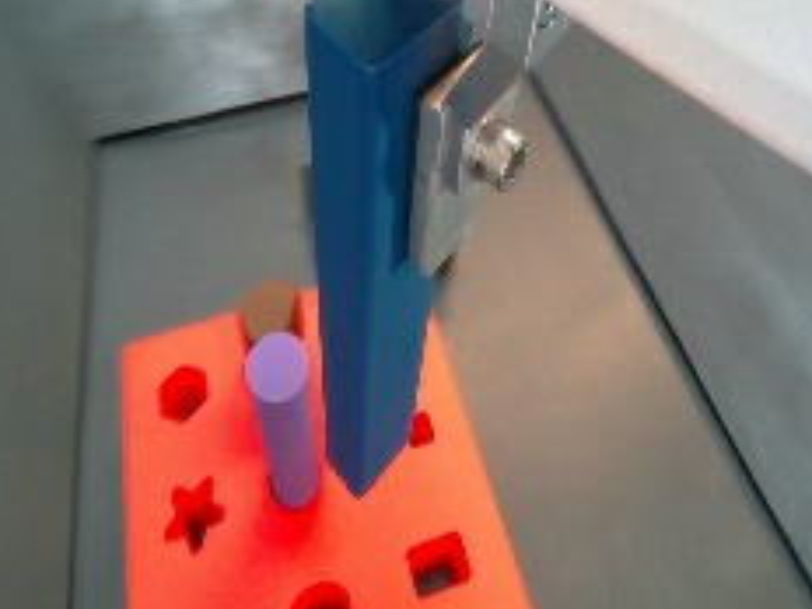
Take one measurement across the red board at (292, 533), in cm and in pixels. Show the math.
Actual size: about 23.6 cm
Edge pixels: (126, 538), (501, 529)
Size in pixels = sqrt((501 - 126)^2 + (538 - 529)^2) = 375 px
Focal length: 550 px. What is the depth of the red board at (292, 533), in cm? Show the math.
Depth = focal length * actual size / size in pixels = 550 * 23.6 / 375 = 34.6 cm
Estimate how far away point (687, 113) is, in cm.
50.9
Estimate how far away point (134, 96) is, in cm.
58.5
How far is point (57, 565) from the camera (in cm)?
37.2
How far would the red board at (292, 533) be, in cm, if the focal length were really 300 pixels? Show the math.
Depth = focal length * actual size / size in pixels = 300 * 23.6 / 375 = 18.9 cm
